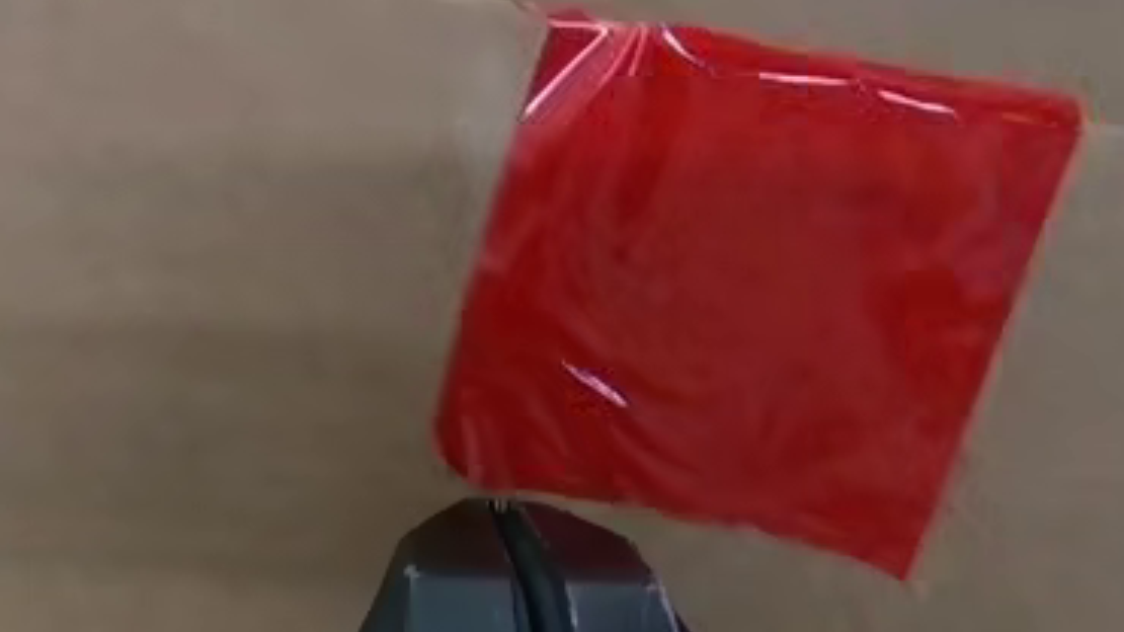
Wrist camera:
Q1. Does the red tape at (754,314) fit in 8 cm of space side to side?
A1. yes

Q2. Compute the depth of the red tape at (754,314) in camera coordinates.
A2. That's 4 in.

